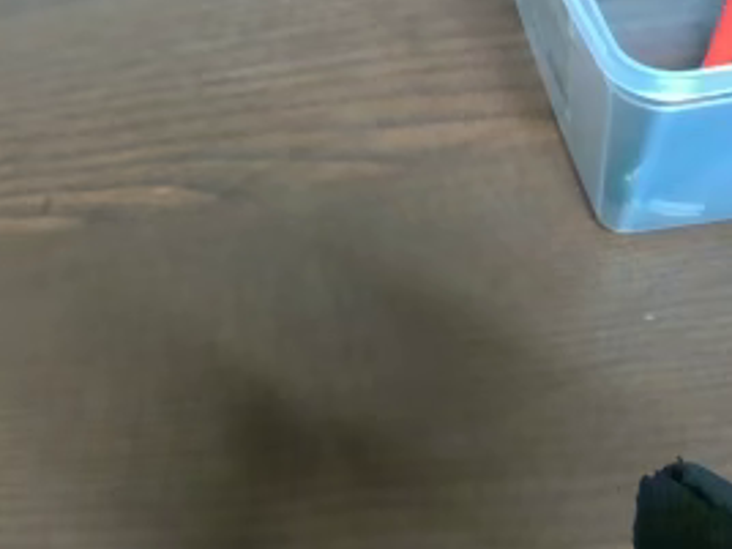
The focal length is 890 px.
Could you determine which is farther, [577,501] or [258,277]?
[258,277]

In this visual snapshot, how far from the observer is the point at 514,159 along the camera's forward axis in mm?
368

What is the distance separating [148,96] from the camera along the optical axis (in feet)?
1.318

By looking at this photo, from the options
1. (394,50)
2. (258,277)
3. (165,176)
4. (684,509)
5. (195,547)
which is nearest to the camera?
(684,509)

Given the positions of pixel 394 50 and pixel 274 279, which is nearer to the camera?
pixel 274 279

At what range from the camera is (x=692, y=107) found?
0.920 feet

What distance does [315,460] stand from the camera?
12.30 inches

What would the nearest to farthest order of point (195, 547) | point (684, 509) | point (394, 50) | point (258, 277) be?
point (684, 509) < point (195, 547) < point (258, 277) < point (394, 50)

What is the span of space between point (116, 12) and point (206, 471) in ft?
0.806

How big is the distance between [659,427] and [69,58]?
12.02 inches

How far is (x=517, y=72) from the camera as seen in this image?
391 mm

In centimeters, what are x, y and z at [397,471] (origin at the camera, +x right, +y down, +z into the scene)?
(0.9, 6.5, 30.9)

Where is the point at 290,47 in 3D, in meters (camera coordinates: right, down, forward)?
(-0.035, -0.106, 0.409)

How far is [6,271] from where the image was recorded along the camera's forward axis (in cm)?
35.9

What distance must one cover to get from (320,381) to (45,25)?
0.247m

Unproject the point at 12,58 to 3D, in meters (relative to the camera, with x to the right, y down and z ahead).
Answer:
(-0.180, -0.109, 0.423)

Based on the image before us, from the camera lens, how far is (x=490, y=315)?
335 millimetres

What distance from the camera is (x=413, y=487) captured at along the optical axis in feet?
1.004

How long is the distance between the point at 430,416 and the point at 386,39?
0.179 meters

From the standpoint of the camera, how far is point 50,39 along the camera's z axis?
42.7 cm

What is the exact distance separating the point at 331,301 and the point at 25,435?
0.126 meters

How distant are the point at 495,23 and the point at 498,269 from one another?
127mm

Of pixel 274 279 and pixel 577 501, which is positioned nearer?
pixel 577 501
